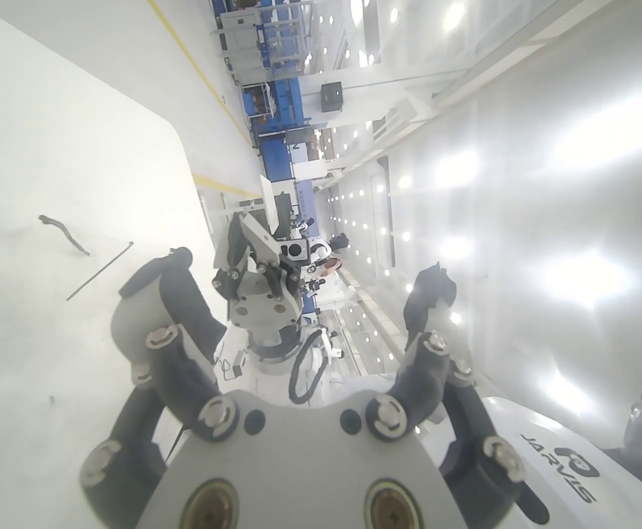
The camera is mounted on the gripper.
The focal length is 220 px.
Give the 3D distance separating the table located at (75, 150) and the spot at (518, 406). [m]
0.80 meters
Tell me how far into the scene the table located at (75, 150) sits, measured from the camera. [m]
0.30 meters
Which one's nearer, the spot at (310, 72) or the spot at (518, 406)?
the spot at (518, 406)
